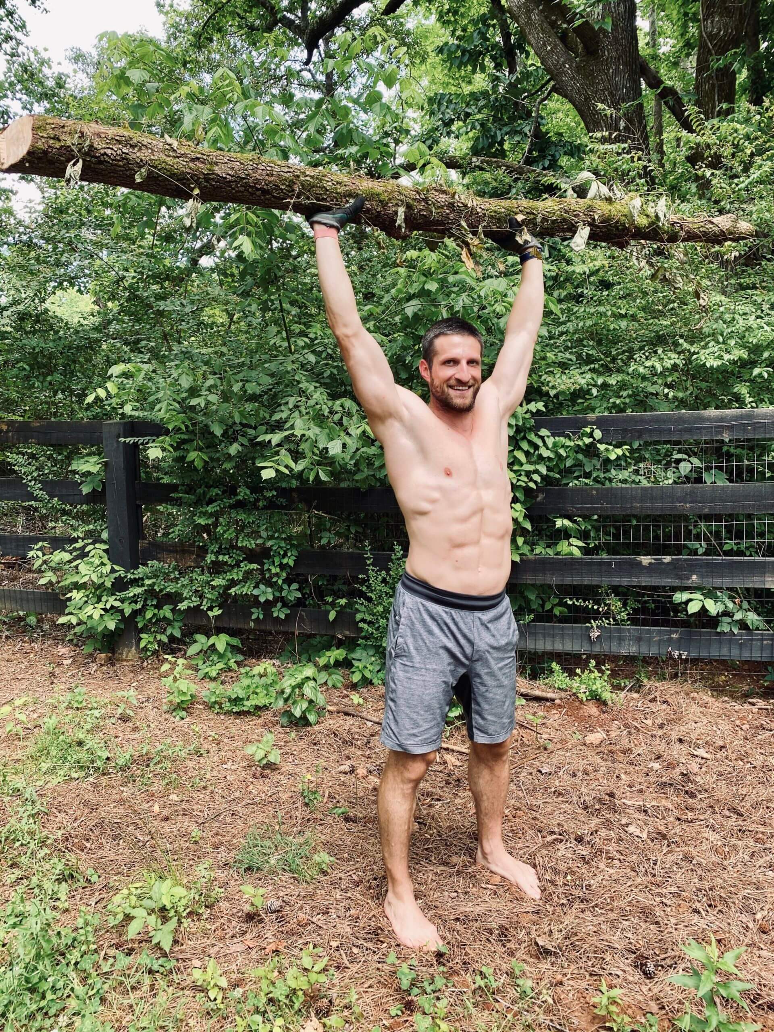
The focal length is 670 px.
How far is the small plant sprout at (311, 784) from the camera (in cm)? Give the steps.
Edges: (318, 763), (312, 809)
Physical size ~ 21.5 cm
Apparent size = sqrt((318 - 312)**2 + (809 - 763)**2) = 46 px
Depth = focal length * physical size / apparent size = 670 * 21.5 / 46 = 313.2 cm
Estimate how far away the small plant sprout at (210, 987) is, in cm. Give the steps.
Edges: (199, 968), (222, 1010)
Physical size ~ 14.2 cm
Apparent size = sqrt((222 - 199)**2 + (1010 - 968)**2) = 48 px
Depth = focal length * physical size / apparent size = 670 * 14.2 / 48 = 198.2 cm
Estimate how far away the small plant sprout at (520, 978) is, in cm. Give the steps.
Edges: (516, 960), (525, 998)
Physical size ~ 11.6 cm
Apparent size = sqrt((525 - 516)**2 + (998 - 960)**2) = 39 px
Depth = focal length * physical size / apparent size = 670 * 11.6 / 39 = 199.3 cm
